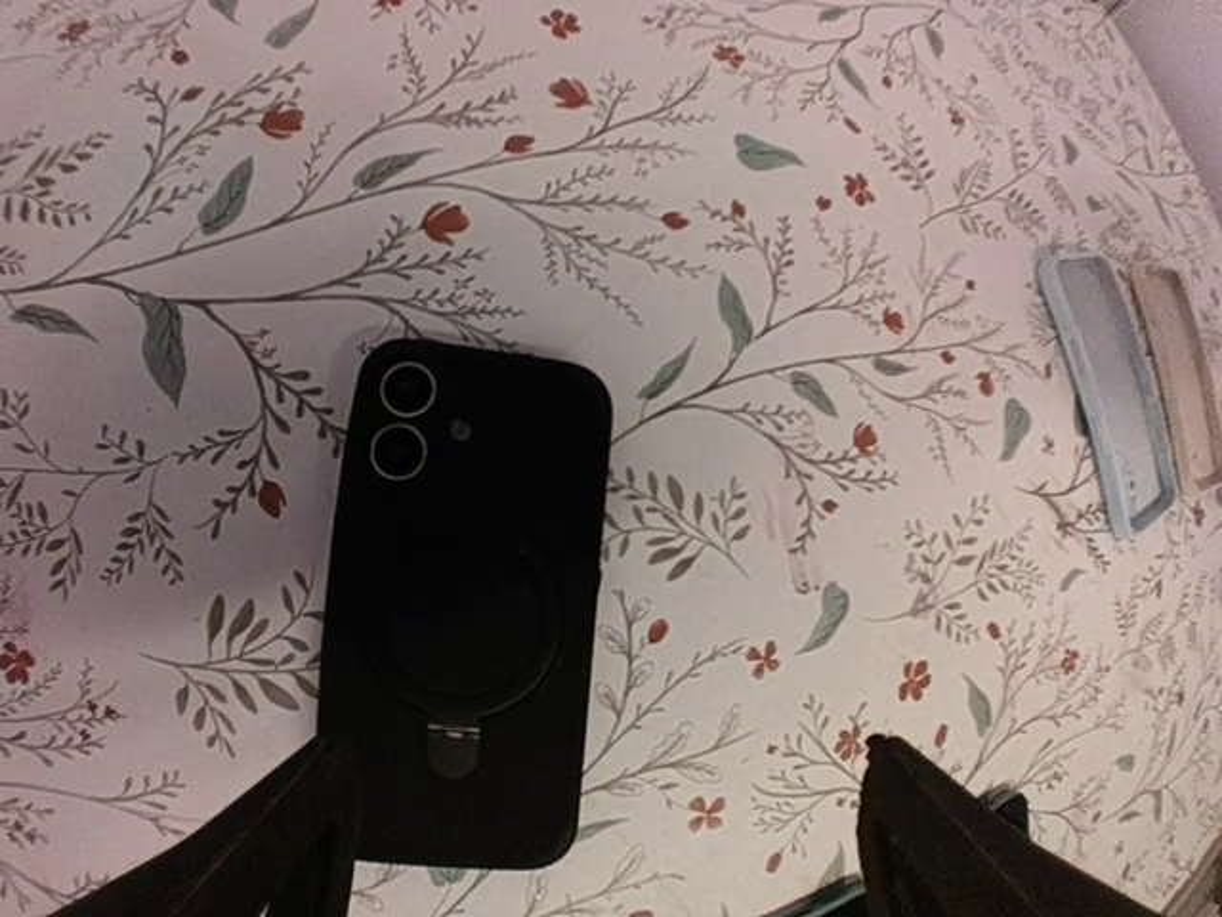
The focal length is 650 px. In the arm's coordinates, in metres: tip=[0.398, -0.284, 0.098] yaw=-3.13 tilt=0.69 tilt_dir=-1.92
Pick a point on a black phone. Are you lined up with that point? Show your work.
Black phone: pixel (472, 478)
Spot straight below the gripper: (526, 694)
Gap right in the picture ≈ -0.015 m
Gap up in the picture ≈ 0.060 m
Picture right, in the arm's axes = (cos(yaw), sin(yaw)) = (cos(-3.13), sin(-3.13)) = (-1.000, -0.012)
Picture up, in the arm's axes = (-sin(yaw), cos(yaw)) = (0.012, -1.000)
Move = gap right · picture right + gap up · picture up = -0.015 · (-1.000, -0.012) + 0.060 · (0.012, -1.000) = (0.016, -0.060) m
Goal = tip + move = (0.398, -0.284) + (0.016, -0.060) = (0.414, -0.344) m
Distance to move = √(0.016² + (-0.060)²) = 0.062 m
Lined up (within 0.02 m)? 0.062 ≥ 0.02, so no
